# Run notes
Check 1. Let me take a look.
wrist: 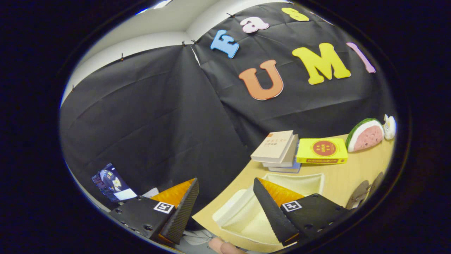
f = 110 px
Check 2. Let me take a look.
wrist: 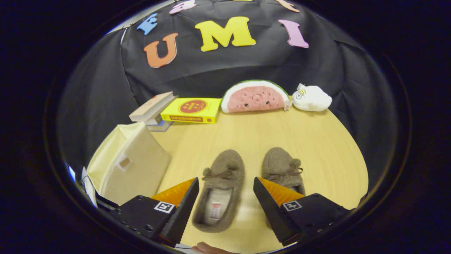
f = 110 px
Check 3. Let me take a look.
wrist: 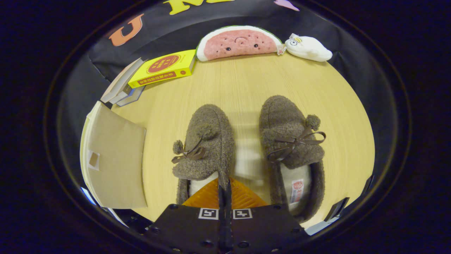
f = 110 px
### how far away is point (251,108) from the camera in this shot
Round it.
23 cm

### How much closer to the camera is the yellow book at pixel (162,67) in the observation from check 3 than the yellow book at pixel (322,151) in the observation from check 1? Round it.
11 cm

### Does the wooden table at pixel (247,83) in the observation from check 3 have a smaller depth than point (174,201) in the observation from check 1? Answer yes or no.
no

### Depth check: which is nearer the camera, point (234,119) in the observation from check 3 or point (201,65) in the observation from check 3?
point (234,119) in the observation from check 3

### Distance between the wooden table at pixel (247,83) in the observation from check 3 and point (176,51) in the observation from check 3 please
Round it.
57 cm

